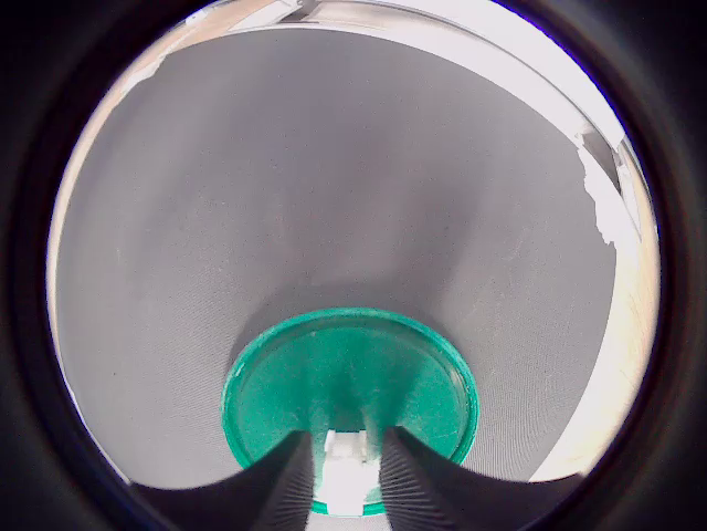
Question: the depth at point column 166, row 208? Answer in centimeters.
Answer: Close to 9.3 centimeters.

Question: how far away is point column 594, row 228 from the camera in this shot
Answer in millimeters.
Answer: Estimated at 96 millimeters.

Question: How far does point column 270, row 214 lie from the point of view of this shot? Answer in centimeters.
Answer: Maybe 9.3 centimeters.

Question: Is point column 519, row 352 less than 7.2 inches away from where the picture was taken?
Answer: Yes.

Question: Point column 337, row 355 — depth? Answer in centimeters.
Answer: I'd estimate 8.8 centimeters.

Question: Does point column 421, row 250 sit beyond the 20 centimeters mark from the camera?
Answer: No.

